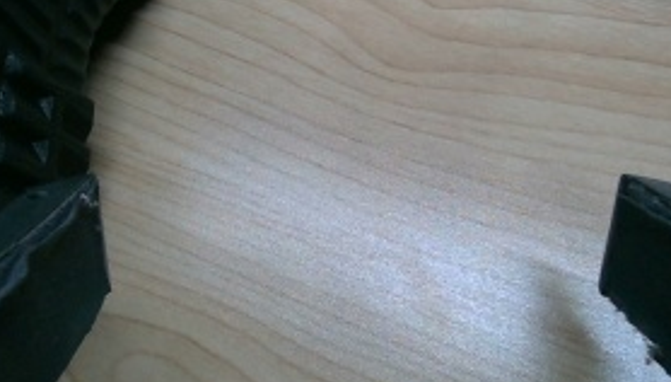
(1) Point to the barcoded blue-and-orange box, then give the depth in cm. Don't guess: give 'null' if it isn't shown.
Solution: null
(2) Where in the image can you see a wooden table? Don't guess: give 'null' if it isn't shown.
Solution: (423,114)
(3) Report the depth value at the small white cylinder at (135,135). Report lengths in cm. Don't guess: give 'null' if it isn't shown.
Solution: null
